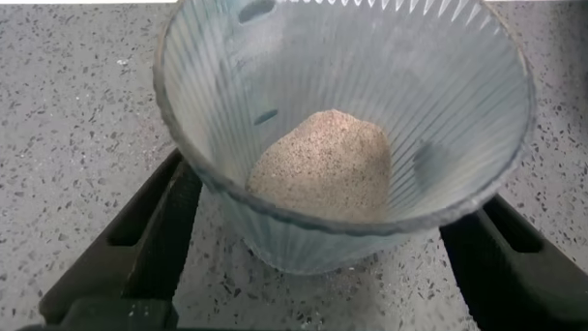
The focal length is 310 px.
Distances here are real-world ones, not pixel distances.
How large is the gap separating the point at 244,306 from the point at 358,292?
0.055 m

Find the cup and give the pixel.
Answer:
[446,78]

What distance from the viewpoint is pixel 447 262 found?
0.159 meters

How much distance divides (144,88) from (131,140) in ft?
0.127

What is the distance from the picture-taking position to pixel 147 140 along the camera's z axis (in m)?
0.178

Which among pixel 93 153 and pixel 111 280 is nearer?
pixel 111 280

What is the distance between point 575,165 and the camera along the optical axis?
189mm

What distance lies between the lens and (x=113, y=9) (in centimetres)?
22.5

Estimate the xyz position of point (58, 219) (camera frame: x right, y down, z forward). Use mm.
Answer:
(-121, 27, 155)

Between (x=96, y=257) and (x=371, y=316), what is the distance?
0.399 feet

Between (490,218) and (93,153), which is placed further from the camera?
(93,153)

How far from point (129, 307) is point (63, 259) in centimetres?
11.8

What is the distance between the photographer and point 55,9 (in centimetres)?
22.1

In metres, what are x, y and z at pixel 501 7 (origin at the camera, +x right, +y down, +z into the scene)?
(0.166, -0.127, 0.252)

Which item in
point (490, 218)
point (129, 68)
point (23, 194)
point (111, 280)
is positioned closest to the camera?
point (111, 280)

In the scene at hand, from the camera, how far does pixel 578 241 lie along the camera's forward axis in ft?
0.551

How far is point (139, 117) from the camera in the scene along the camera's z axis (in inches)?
7.28

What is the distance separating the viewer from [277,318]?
0.143 meters
